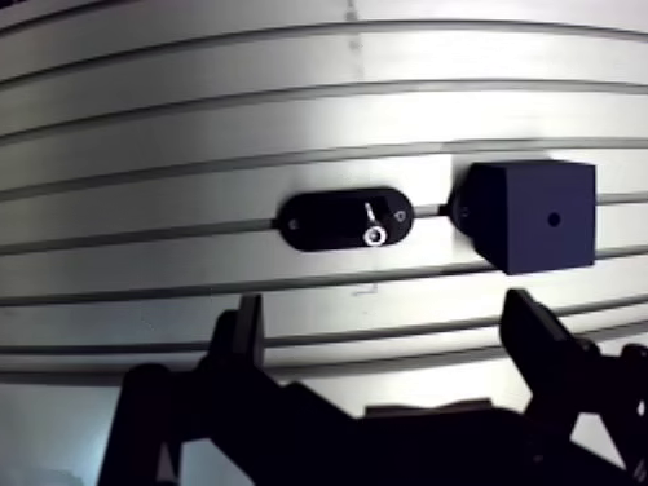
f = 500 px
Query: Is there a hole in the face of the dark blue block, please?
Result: Yes, there is a small round hole.
Query: Of the point located at column 140, row 155 and the blue cube located at column 540, row 213, which has the smaller depth?
Result: the blue cube
Query: What is the true 3D distance from the point located at column 140, row 155 to the point located at column 327, row 222 in centimeters?
Result: 15.9 cm
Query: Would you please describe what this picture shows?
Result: A dark two-fingered gripper is held over a grooved, silvery surface with a dark blue block and a black rounded piece that has a small shiny metal part on it.
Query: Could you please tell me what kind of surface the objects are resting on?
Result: A pale, silvery surface with dark parallel grooves.
Query: How far is pixel column 62, row 34 from where the picture was taken in centimeters?
Result: 35.1 cm
